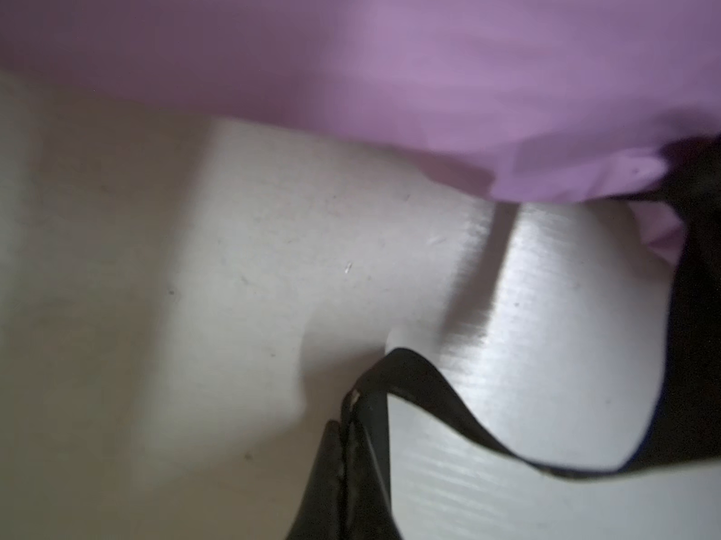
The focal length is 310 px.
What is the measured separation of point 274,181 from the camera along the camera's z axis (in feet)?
0.291

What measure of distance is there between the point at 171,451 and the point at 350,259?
0.262 ft

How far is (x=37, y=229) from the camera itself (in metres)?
0.085

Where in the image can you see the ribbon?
(455, 402)

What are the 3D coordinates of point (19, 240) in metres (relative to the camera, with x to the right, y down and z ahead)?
(-0.100, -0.008, 0.084)

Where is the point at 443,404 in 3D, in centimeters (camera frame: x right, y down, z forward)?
(2.6, 4.0, 9.8)

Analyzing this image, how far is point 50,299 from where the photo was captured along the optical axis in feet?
0.284

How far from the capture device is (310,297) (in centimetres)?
9.2

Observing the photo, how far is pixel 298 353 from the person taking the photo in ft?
0.307

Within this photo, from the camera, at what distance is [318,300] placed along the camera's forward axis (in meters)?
0.093

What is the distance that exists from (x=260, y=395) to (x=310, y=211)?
0.183ft

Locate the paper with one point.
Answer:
[431, 91]

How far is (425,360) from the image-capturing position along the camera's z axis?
97 millimetres

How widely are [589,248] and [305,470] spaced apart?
0.358 ft

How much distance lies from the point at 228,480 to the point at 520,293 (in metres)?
0.107

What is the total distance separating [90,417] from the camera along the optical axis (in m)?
0.090
